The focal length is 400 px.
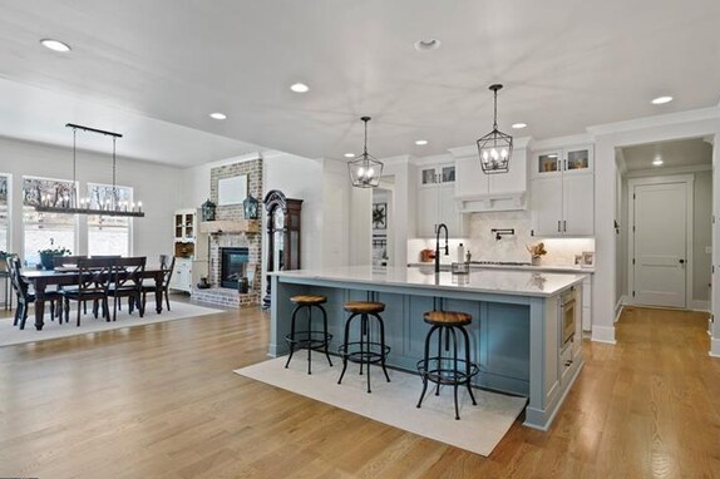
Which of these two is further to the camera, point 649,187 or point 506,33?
point 649,187

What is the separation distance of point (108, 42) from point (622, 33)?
3757 millimetres

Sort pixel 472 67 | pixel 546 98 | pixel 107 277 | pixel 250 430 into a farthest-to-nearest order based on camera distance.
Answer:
pixel 107 277 > pixel 546 98 > pixel 472 67 > pixel 250 430

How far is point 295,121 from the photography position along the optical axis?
16.4ft

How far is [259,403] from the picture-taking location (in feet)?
10.2

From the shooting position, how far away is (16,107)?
5307 mm

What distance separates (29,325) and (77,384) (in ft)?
10.5

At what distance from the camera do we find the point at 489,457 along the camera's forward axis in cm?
234

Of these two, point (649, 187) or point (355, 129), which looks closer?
point (355, 129)

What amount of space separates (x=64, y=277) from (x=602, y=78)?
7024mm

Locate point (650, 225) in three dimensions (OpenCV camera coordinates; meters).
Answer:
(5.66, -0.28, 7.76)

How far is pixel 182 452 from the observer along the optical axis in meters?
2.37

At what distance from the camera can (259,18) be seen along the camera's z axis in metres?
2.69

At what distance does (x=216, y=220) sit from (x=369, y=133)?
4785 millimetres

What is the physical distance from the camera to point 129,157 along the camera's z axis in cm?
862

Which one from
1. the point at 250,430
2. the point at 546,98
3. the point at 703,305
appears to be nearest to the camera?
the point at 250,430

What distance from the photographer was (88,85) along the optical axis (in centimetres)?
381

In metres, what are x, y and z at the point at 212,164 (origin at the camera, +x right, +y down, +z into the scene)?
(-3.36, -1.70, 9.10)

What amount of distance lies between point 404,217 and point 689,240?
5377mm

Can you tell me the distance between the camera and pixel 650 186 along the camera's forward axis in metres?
7.78

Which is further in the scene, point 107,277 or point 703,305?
point 703,305

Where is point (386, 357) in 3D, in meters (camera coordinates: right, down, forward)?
(0.27, 1.17, 3.94)

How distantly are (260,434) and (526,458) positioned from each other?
1641mm
